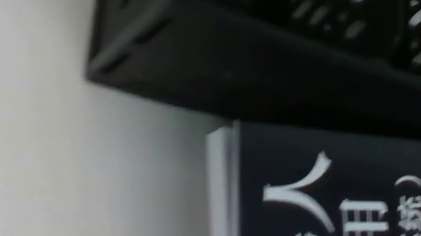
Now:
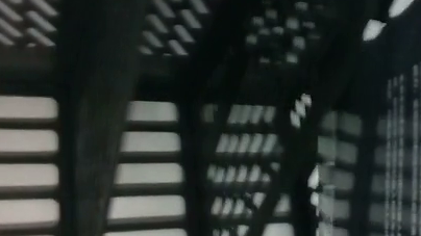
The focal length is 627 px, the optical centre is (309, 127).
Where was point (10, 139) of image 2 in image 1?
out of view
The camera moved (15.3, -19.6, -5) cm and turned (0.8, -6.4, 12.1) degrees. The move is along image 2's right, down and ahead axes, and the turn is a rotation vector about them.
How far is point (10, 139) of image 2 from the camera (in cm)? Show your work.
In image 1: out of view, so can't triangulate
Depth ~ 42.4 cm
